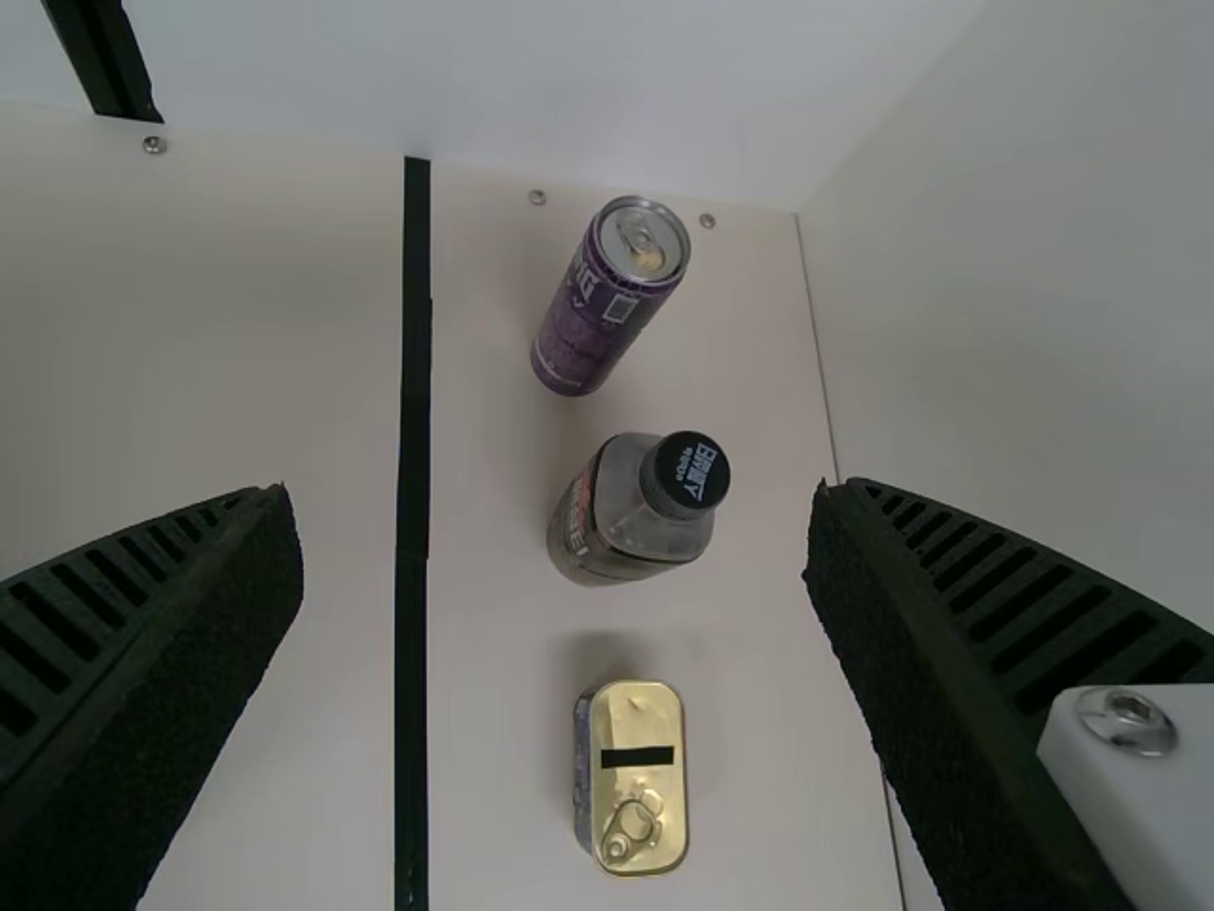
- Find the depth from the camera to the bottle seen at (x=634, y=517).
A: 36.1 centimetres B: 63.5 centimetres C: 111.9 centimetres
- A: 36.1 centimetres
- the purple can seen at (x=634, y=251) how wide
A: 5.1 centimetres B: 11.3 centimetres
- A: 5.1 centimetres
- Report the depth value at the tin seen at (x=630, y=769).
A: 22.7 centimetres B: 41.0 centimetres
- B: 41.0 centimetres
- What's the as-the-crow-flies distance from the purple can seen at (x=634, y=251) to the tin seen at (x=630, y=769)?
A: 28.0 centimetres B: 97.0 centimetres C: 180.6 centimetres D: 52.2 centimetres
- A: 28.0 centimetres
